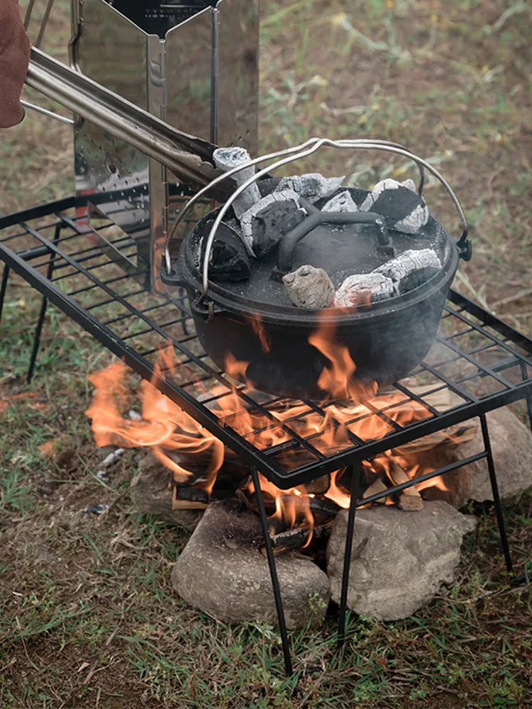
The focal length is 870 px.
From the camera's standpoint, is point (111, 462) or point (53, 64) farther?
point (111, 462)

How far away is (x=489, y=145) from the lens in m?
5.15

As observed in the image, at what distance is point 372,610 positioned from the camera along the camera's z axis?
102 inches

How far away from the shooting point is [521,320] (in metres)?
4.01

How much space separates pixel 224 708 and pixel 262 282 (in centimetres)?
115

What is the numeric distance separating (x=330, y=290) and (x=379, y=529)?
84 cm

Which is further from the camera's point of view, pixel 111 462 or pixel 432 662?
pixel 111 462

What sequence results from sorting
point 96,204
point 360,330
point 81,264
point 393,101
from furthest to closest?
1. point 393,101
2. point 81,264
3. point 96,204
4. point 360,330

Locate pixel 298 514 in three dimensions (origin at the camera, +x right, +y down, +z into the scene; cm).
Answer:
(10, 50, 273)

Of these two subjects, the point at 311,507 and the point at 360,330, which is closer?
the point at 360,330

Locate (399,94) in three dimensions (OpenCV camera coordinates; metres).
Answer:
(0.85, -1.66, 5.56)

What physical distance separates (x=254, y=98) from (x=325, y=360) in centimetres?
121

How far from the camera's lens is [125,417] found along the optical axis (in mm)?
3438

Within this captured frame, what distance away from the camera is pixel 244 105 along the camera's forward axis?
2.98 m

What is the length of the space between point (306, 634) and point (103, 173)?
5.52ft

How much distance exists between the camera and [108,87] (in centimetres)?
287

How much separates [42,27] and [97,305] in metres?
0.96

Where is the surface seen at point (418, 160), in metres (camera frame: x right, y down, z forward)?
(0.41, -0.52, 2.35)

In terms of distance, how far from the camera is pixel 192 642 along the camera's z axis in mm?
2545

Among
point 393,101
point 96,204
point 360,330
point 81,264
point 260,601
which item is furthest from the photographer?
point 393,101

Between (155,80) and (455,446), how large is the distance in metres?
1.53

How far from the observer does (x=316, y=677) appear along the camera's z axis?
245 centimetres

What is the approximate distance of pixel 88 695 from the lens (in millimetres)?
2408
